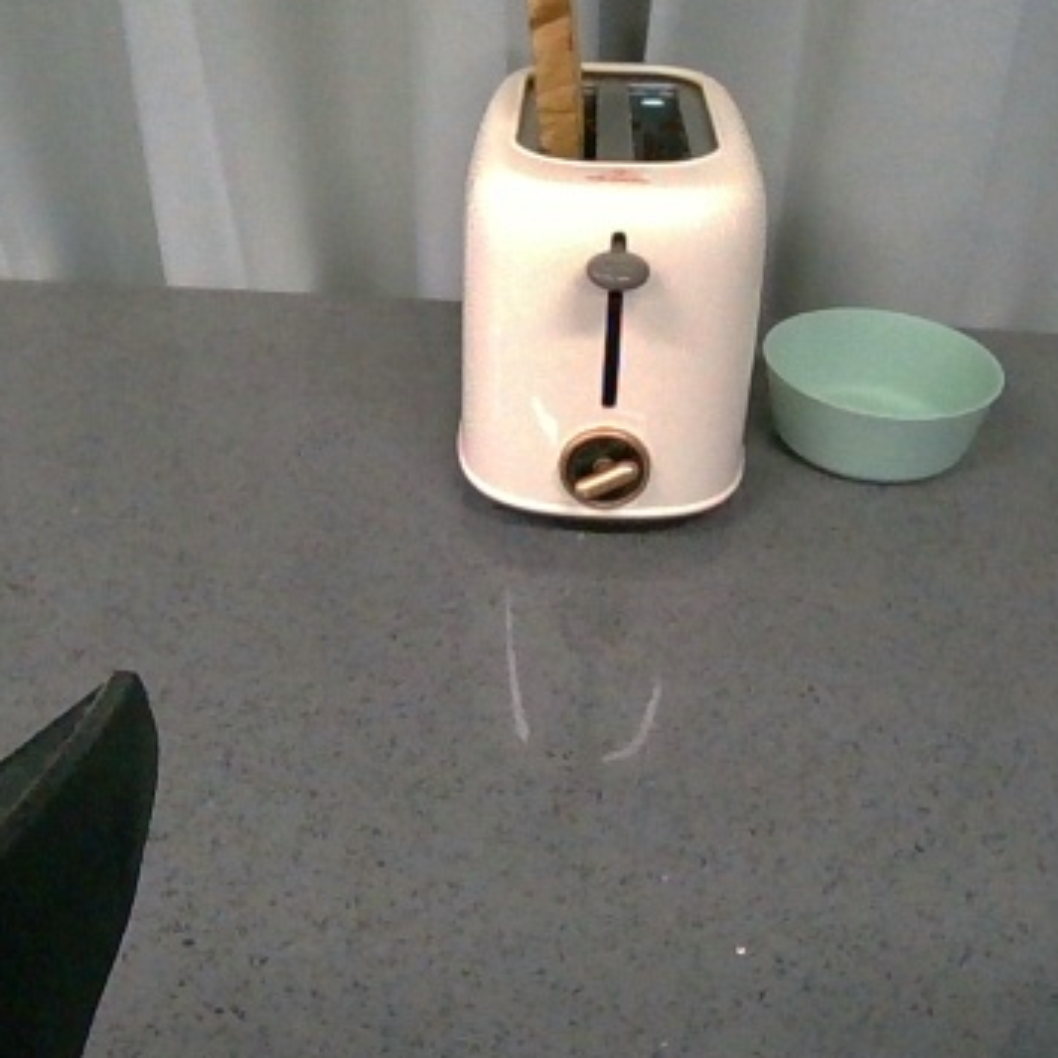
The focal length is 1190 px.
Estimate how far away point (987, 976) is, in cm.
36.0
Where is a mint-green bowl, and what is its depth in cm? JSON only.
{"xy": [907, 418], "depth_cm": 56.1}
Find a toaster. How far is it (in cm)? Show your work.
Location: (615, 260)
Endpoints: (463, 286), (757, 297)
Size in the image = sqrt((757 - 463)**2 + (297 - 286)**2) = 294 px
Physical size ~ 12.4 cm
Depth = focal length * physical size / size in the image = 1190 * 12.4 / 294 = 50.2 cm
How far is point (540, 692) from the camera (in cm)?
46.3
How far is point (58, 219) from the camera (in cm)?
77.9
